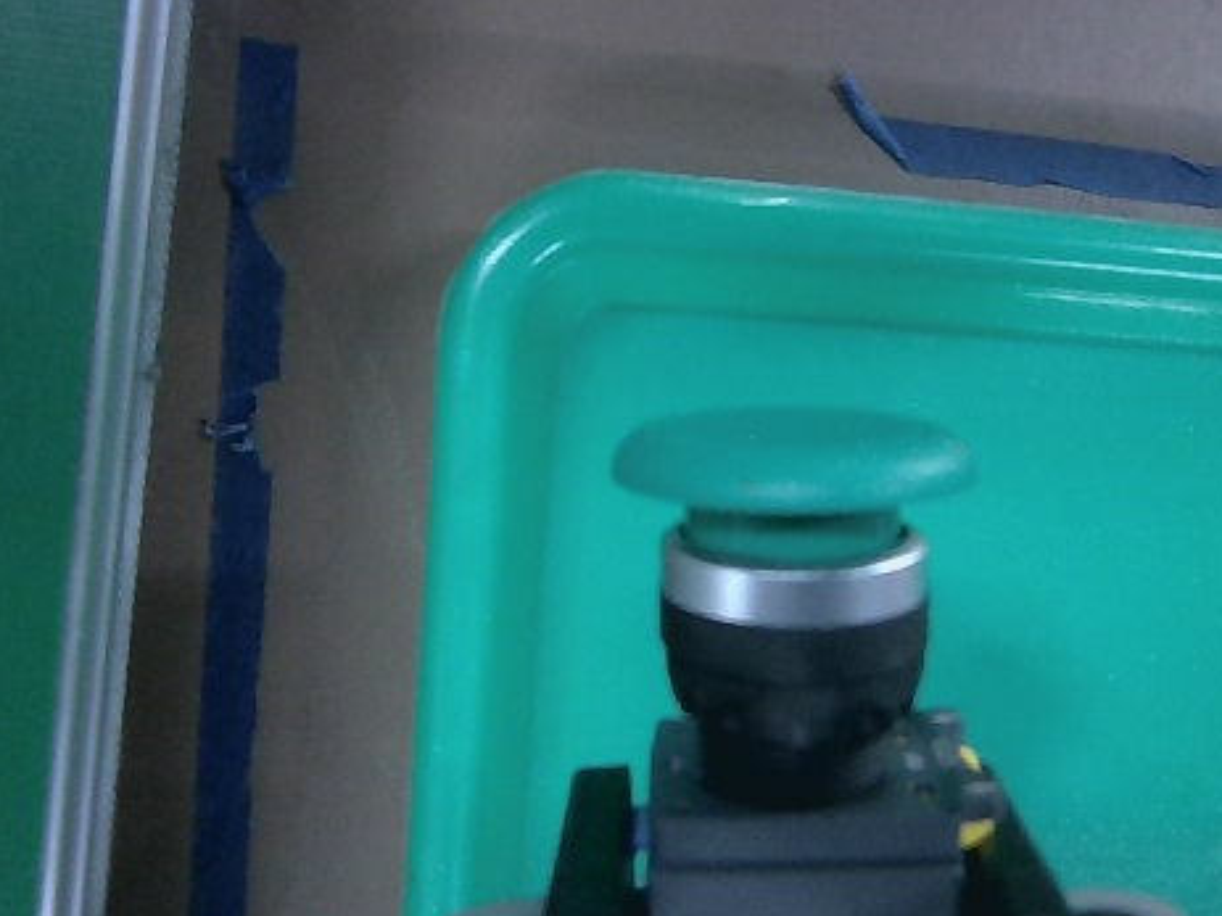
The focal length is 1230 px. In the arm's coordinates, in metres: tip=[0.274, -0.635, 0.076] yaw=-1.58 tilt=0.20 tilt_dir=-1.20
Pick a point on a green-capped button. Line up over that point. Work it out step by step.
Green-capped button: pixel (777, 487)
Spot straight below the gripper: (781, 838)
Error right in the image: about -0.007 m
Error up in the image: about 0.049 m
Image right, in the arm's axes = (cos(yaw), sin(yaw)) = (cos(-1.58), sin(-1.58)) = (-0.009, -1.000)
Image up, in the arm's axes = (-sin(yaw), cos(yaw)) = (1.000, -0.009)
Move = error right * image right + error up * image up = -0.007 * (-0.009, -1.000) + 0.049 * (1.000, -0.009) = (0.049, 0.007) m
Target = tip + move = (0.274, -0.635) + (0.049, 0.007) = (0.323, -0.628) m
Length of the move = sqrt(0.049^2 + 0.007^2) = 0.049 m
Lined up before the move (within 0.02 m)? 0.049 >= 0.02, so no
